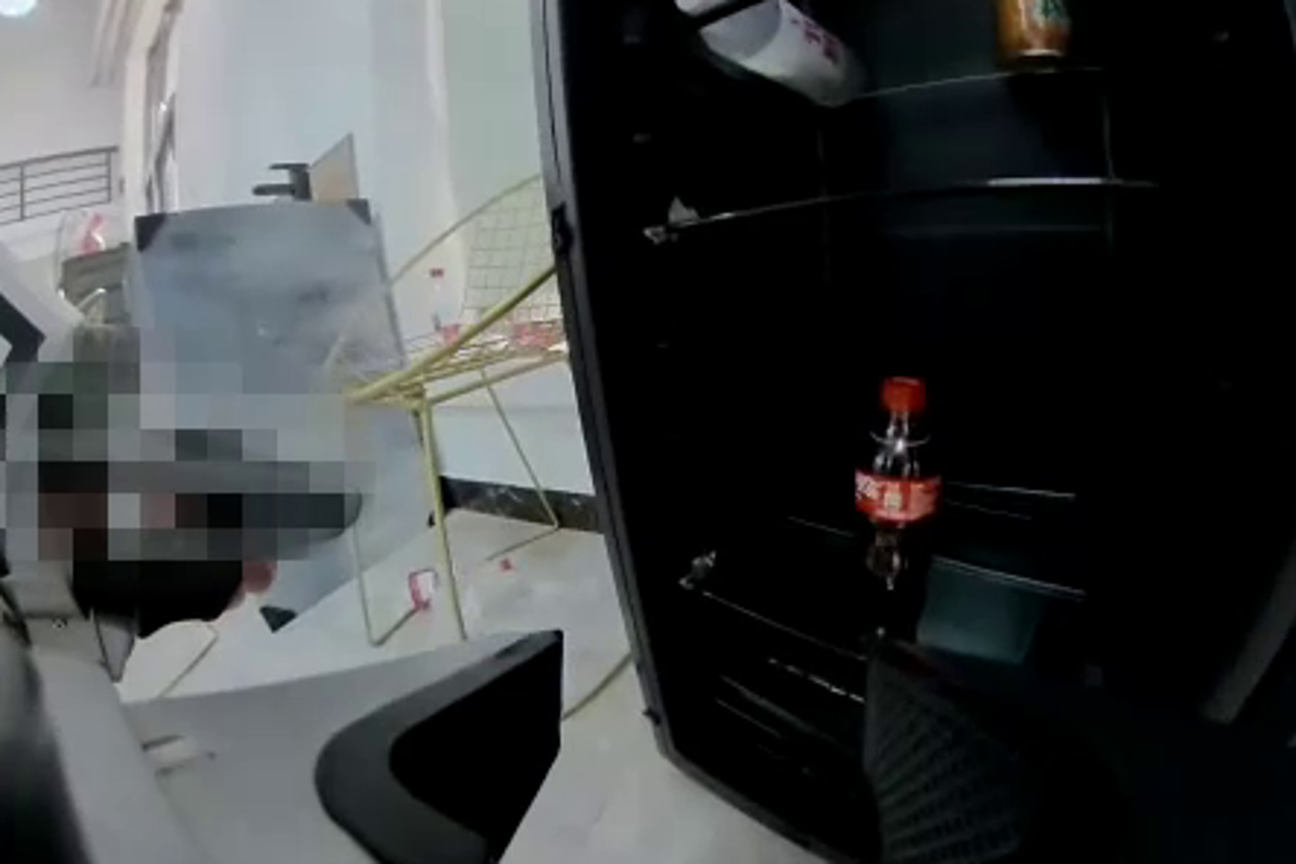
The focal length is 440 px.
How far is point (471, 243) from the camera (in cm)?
94.7
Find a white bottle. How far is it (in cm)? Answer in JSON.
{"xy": [769, 39], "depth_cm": 27.2}
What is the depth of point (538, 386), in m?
0.876
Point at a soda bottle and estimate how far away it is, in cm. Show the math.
Location: (900, 488)
Endpoints: (859, 507), (935, 507)
Size in the image = 935 - 859 = 76 px
Physical size ≈ 5.1 cm
Distance = focal length * physical size / size in the image = 440 * 5.1 / 76 = 29.5 cm
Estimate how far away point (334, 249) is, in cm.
76.6
